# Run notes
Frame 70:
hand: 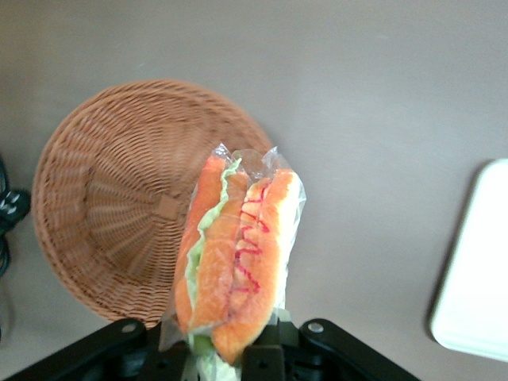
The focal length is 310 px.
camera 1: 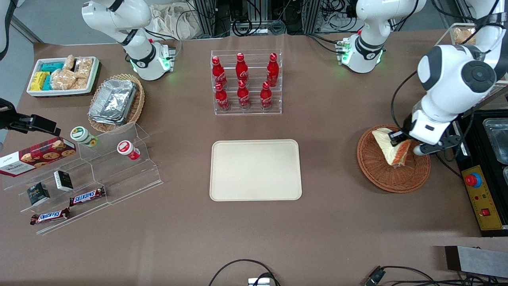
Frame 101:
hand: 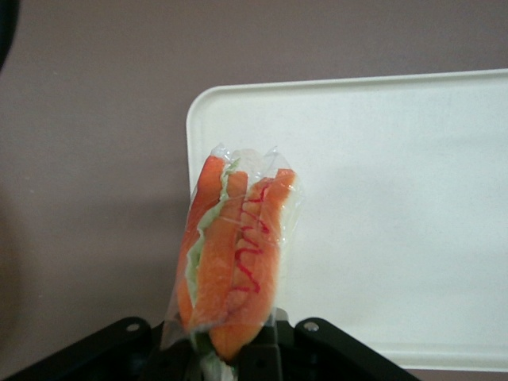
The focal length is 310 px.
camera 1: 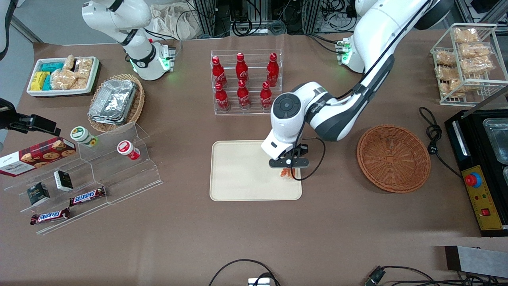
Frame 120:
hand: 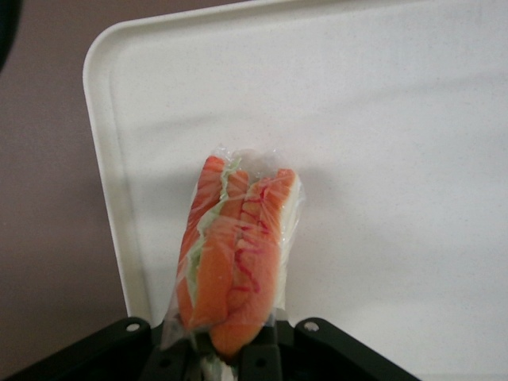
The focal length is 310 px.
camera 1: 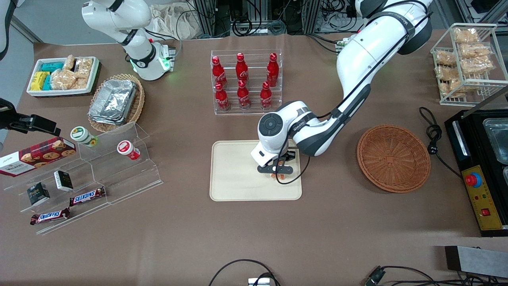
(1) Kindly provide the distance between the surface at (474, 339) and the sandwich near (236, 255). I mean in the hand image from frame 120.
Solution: 19 centimeters
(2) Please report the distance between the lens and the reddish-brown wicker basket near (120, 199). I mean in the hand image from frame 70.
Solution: 39 centimeters
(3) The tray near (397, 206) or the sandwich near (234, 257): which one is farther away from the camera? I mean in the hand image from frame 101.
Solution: the tray
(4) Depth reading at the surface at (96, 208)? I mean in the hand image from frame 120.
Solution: 22 centimeters
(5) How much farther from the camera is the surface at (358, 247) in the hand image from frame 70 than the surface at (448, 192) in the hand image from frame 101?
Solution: 14 centimeters
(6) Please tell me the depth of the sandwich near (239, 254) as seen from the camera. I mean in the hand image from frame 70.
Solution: 11 centimeters
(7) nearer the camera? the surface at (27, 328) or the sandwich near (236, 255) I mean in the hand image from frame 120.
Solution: the sandwich near (236, 255)
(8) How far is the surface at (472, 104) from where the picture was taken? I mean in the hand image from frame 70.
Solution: 39 centimeters
